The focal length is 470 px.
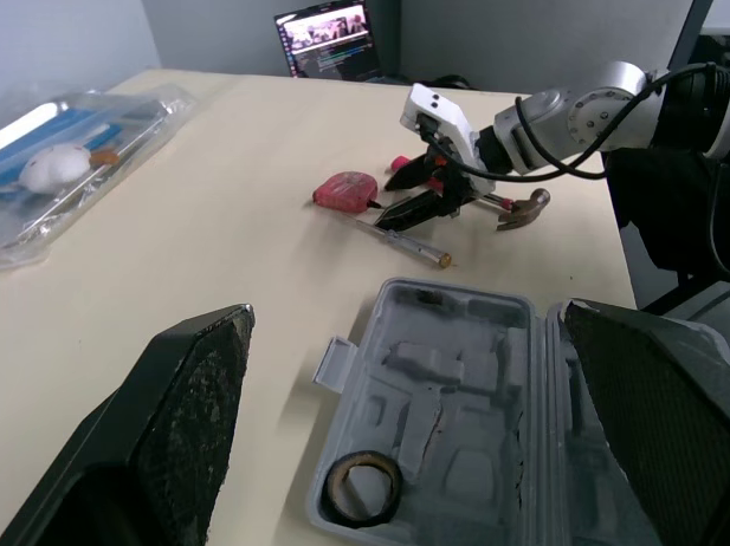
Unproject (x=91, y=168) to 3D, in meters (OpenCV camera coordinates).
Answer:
(-0.288, -0.111, 0.490)

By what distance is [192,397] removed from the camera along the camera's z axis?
0.069 m

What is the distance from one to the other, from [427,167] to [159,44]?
28.70 inches

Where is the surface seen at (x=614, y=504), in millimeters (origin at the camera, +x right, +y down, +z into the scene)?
(134, 124, 247)

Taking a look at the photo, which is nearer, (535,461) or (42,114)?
(535,461)

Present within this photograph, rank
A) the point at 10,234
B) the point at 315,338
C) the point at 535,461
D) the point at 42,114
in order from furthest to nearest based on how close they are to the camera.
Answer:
the point at 42,114 → the point at 10,234 → the point at 315,338 → the point at 535,461

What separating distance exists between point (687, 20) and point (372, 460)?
3.671ft

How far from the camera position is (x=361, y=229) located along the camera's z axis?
439 mm

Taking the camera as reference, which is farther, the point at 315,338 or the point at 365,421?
the point at 315,338

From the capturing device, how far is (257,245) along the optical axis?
426 millimetres

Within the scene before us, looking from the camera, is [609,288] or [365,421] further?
[609,288]

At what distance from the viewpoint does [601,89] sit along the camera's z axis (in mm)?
330

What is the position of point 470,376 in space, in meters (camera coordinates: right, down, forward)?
(0.070, 0.068, 0.308)

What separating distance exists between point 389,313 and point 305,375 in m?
0.080

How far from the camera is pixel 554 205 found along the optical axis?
47.0cm

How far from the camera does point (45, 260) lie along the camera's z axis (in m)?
0.418

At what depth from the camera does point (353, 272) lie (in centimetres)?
39.5

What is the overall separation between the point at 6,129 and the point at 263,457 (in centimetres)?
51.2

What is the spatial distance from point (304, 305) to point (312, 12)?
2.594ft

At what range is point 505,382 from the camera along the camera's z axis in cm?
30.1

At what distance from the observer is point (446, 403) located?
0.292 metres

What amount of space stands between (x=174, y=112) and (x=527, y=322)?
20.78 inches

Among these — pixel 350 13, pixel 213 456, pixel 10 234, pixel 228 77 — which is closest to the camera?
pixel 213 456
